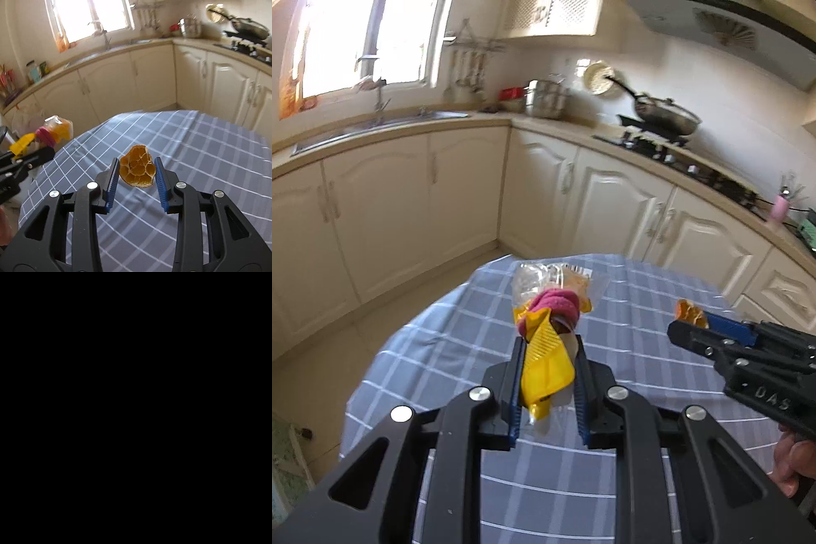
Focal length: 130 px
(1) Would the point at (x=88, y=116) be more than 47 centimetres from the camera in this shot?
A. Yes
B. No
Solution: A. Yes
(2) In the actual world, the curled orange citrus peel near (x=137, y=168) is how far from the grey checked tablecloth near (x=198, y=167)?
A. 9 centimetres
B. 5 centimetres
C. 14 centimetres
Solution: C. 14 centimetres
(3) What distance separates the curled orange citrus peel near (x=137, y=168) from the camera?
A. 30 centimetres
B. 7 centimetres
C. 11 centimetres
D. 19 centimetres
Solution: C. 11 centimetres
